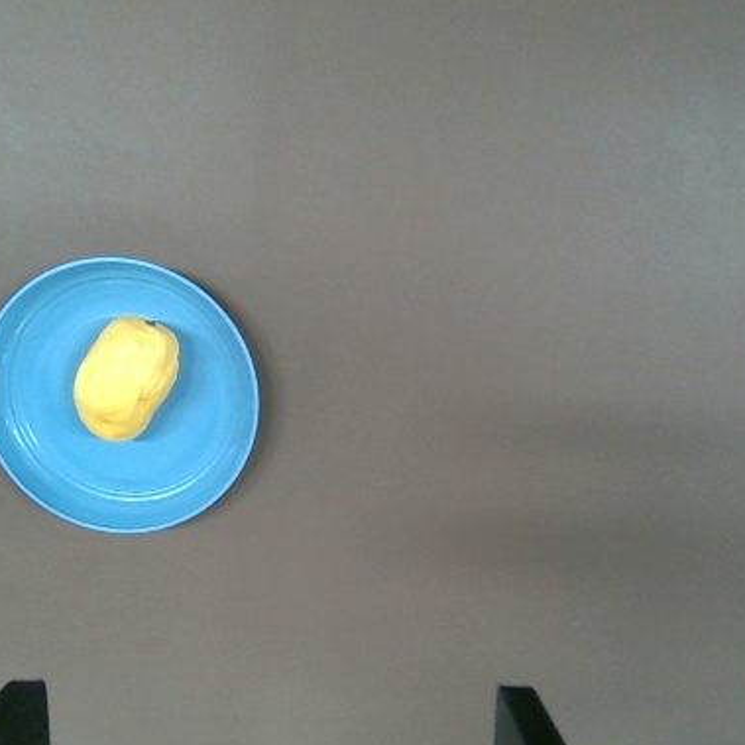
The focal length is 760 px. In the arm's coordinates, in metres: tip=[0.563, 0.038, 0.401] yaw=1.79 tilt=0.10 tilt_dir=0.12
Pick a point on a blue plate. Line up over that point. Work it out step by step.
Blue plate: pixel (142, 484)
Going straight down, the gripper lands at: (314, 385)
Error right in the picture ≈ -0.129 m
Error up in the picture ≈ -0.073 m
Picture right, in the arm's axes = (cos(yaw), sin(yaw)) = (cos(1.79), sin(1.79)) = (-0.217, 0.976)
Picture up, in the arm's axes = (-sin(yaw), cos(yaw)) = (-0.976, -0.217)
Move = error right × picture right + error up × picture up = -0.129 × (-0.217, 0.976) + (-0.073) × (-0.976, -0.217) = (0.099, -0.110) m
New position = tip + move = (0.563, 0.038) + (0.099, -0.110) = (0.662, -0.072) m
Distance to move = √(0.099² + (-0.110)²) = 0.148 m
Lined up already (within 0.02 m)? 0.148 ≥ 0.02, so no
